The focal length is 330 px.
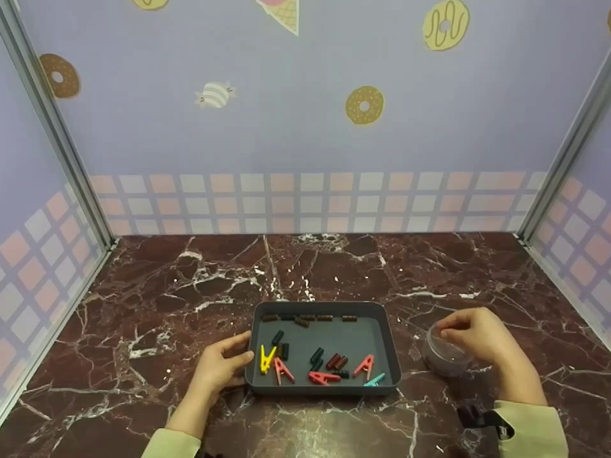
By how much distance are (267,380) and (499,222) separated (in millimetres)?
794

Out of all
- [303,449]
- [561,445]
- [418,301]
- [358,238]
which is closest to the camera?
[561,445]

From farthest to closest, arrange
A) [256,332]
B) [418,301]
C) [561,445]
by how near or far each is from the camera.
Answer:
[418,301]
[256,332]
[561,445]

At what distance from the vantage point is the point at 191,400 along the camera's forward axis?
0.483 metres

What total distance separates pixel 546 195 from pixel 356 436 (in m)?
0.792

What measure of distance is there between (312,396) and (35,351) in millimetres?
601

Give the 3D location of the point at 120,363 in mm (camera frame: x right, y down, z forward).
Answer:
(-351, 256, 616)

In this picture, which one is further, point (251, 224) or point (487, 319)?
point (251, 224)

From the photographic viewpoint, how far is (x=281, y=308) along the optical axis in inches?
28.54

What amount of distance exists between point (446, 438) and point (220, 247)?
0.651m

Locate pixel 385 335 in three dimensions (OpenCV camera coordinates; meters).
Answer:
(0.159, 0.211, 0.662)

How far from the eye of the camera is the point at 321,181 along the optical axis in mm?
878

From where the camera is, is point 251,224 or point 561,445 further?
point 251,224

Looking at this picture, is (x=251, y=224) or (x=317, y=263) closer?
(x=317, y=263)

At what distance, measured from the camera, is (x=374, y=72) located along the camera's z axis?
749mm

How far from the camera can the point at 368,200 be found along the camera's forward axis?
91.7 centimetres

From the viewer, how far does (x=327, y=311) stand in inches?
28.36

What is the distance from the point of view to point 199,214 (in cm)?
92.5

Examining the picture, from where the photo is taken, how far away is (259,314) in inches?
27.64

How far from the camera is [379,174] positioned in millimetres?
871

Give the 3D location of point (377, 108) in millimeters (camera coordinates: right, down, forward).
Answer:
(166, -276, 780)

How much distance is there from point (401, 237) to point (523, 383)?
1.715 feet

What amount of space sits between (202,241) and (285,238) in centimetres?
23.0
